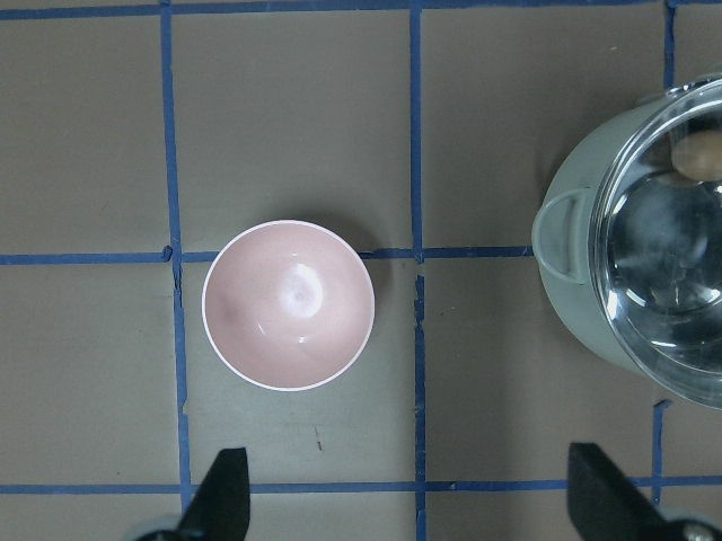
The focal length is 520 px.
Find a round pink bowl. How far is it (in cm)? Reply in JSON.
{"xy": [287, 290], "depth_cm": 51.2}
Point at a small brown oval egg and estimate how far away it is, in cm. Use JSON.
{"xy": [697, 152], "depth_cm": 43.2}
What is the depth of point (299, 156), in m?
0.512
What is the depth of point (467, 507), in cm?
53.3
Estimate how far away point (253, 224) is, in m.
0.517
